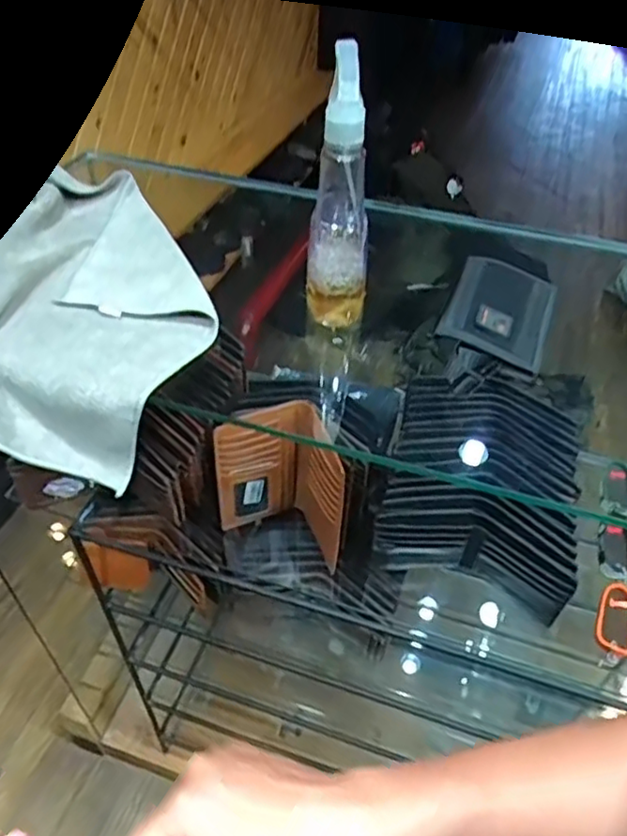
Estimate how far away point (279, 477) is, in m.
0.64
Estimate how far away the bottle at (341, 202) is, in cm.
53.3
